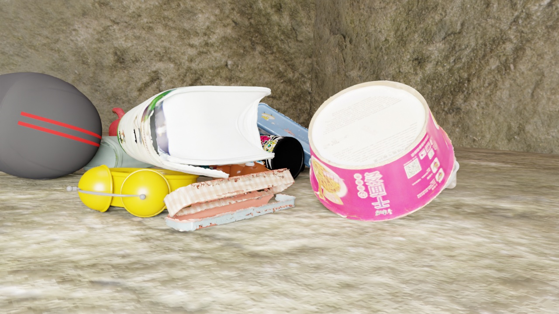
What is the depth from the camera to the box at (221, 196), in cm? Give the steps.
Edges: (167, 209), (294, 181)
Physical span parallel to the image plane ≈ 14.9 cm
Apparent span = √((294 - 167)² + (209 - 181)²) = 130 px
Focal length ≈ 400 px
Depth = focal length · physical span / apparent span = 400 · 14.9 / 130 = 45.8 cm
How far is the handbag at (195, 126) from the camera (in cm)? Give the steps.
Edges: (117, 133), (259, 133)
Physical span parallel to the image plane ≈ 16.7 cm
Apparent span = 259 - 117 = 142 px
Depth = focal length · physical span / apparent span = 400 · 16.7 / 142 = 47.0 cm
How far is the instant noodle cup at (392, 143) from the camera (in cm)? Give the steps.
Edges: (310, 165), (459, 165)
Physical span parallel to the image plane ≈ 17.8 cm
Apparent span = 459 - 310 = 149 px
Depth = focal length · physical span / apparent span = 400 · 17.8 / 149 = 47.8 cm
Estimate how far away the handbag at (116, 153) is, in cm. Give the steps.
Edges: (83, 168), (153, 165)
Physical span parallel to the image plane ≈ 13.8 cm
Apparent span = √((153 - 83)² + (168 - 165)²) = 70 px
Depth = focal length · physical span / apparent span = 400 · 13.8 / 70 = 78.9 cm
